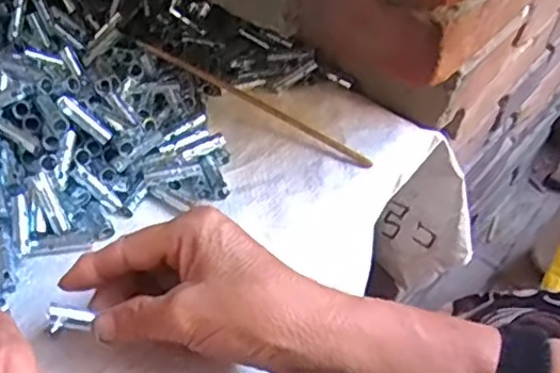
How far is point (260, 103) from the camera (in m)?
0.515
